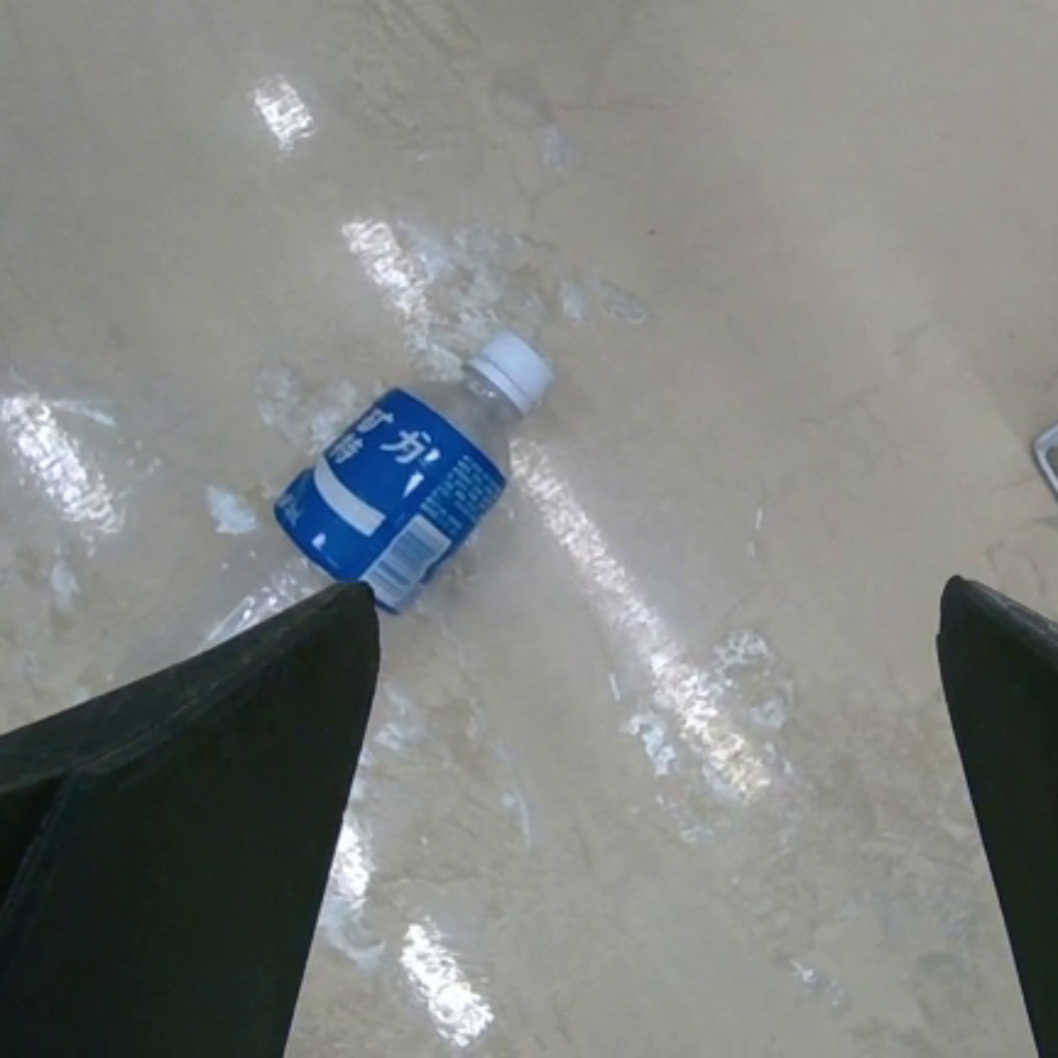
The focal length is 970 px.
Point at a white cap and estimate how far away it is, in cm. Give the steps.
Location: (508, 361)
Edges: (485, 342), (543, 395)
Apparent size = √((543 − 485)² + (395 − 342)²) = 79 px
Physical size ≈ 3.1 cm
Depth = focal length × physical size / apparent size = 970 × 3.1 / 79 = 38.1 cm
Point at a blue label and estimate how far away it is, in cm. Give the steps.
Location: (397, 493)
Edges: (326, 569), (455, 428)
Apparent size = √((455 − 326)² + (569 − 428)²) = 191 px
Physical size ≈ 6.9 cm
Depth = focal length × physical size / apparent size = 970 × 6.9 / 191 = 35.0 cm
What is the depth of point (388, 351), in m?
0.416
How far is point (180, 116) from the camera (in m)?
0.406
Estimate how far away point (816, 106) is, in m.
0.467
